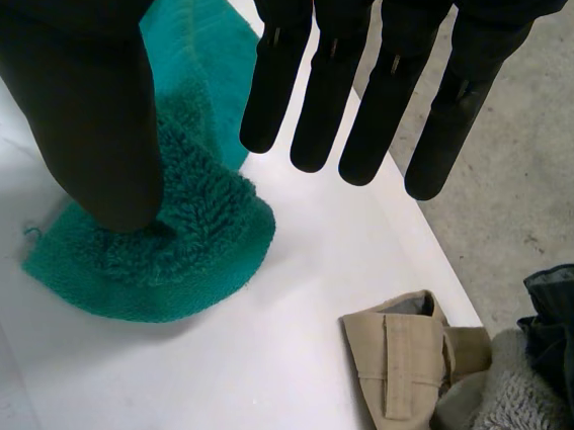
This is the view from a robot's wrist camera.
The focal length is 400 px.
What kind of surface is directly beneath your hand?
It is a smooth white surface, like a tabletop.
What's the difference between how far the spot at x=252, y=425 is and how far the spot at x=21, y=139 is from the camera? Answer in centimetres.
2.4 cm
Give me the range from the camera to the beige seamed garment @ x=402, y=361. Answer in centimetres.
21.9 cm
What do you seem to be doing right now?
I seem to be handling a piece of fabric, perhaps to pick it up, fold it or wipe with it.
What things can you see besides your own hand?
A teal cloth, a beige fabric item, and grey and dark fabric items.
